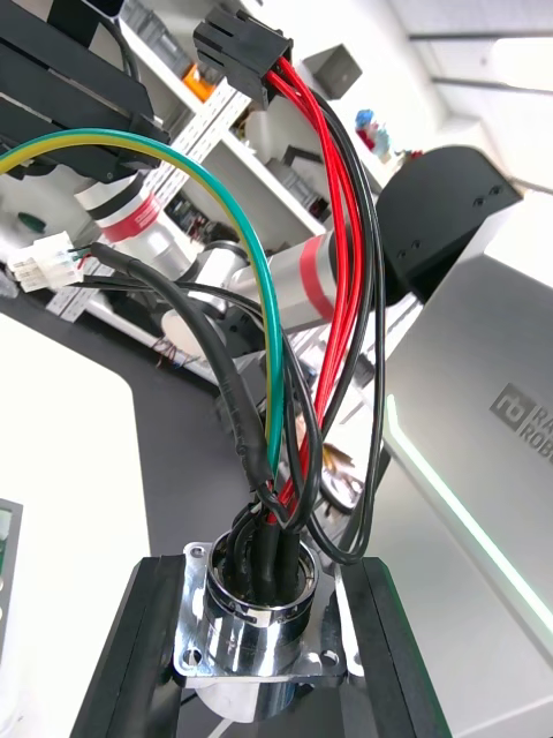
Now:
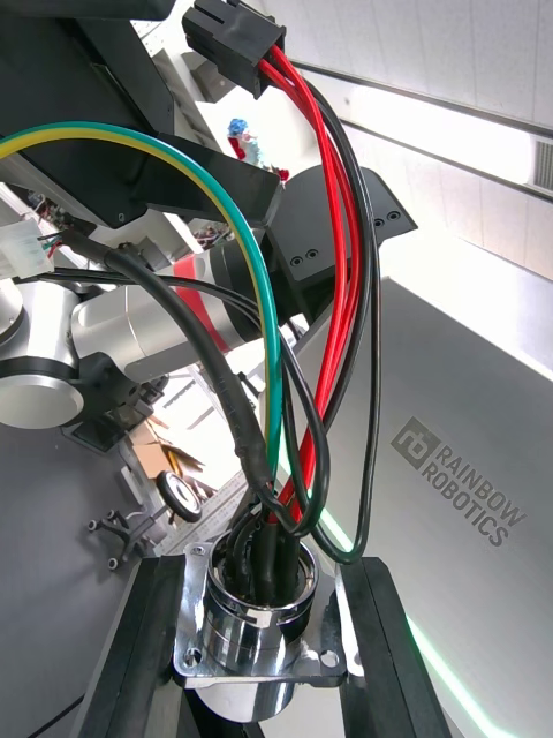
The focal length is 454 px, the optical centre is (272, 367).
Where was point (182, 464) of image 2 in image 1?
[335, 459]
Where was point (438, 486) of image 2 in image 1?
[535, 445]
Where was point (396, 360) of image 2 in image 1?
[492, 331]
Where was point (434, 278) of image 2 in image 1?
[532, 248]
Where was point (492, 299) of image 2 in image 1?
out of view
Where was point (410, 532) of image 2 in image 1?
[510, 489]
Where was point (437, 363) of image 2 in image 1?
[530, 330]
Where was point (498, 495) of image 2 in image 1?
out of view
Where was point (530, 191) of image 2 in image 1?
out of view
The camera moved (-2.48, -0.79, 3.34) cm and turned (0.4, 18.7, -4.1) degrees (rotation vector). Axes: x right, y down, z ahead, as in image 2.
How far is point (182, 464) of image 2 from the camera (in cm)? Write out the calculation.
In image 1: (335, 459)
Lens distortion: small
Corrected for the turn = (335, 459) rotated by (-0.4, -18.7, 4.1) degrees = (178, 462)
Shift in x = 178 - 182 = -4 px, too small to triangulate
Depth by eye ≈ 317.4 cm
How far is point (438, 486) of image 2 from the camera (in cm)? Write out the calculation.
In image 1: (535, 445)
Lens distortion: small
Corrected for the turn = (535, 445) rotated by (-0.4, -18.7, 4.1) degrees = (358, 451)
Shift in x = 358 - 438 = -80 px
Pixels from centre = 358 - 272 = 86 px
Depth = (focal length * move right - pixels from centre * move ahead) / shift = (454 * (-2.48) - 86 * 3.34) / (-80) = (-1125.92 - 287.24) / (-80) = -1413.16 / (-80) = 17.7 cm
